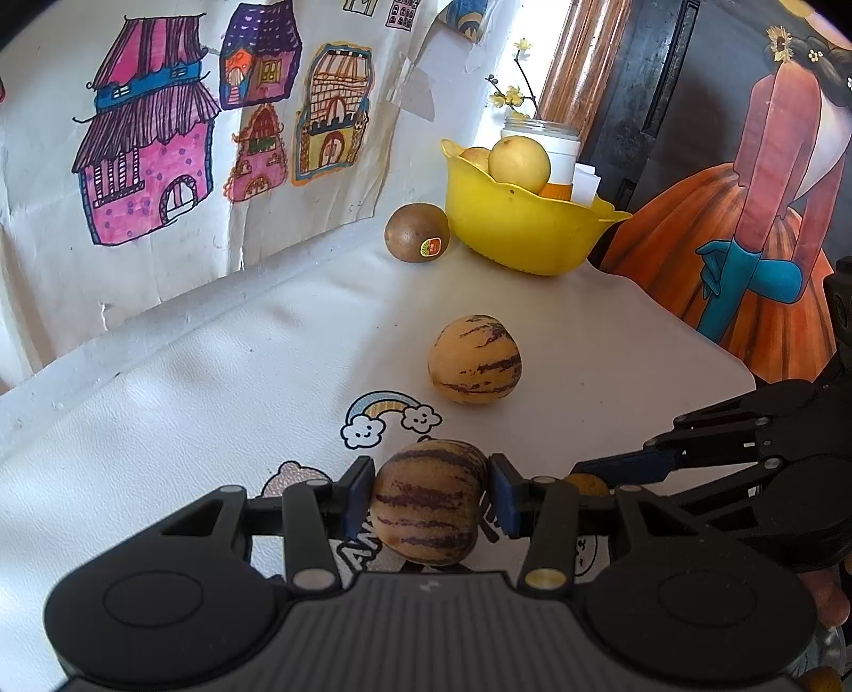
If you guide a person sharing the camera's view toward the orange skirt by clock directions, with 12 straight ahead, is it closer to 9 o'clock or 3 o'clock?
Answer:
3 o'clock
Seen through the back of a slide of this image, which side holds the orange skirt, left or right?
Answer:
left
Considering only the orange skirt and the striped fruit at (x=474, y=359), is the orange skirt in the foreground or the background?
Answer:
the background
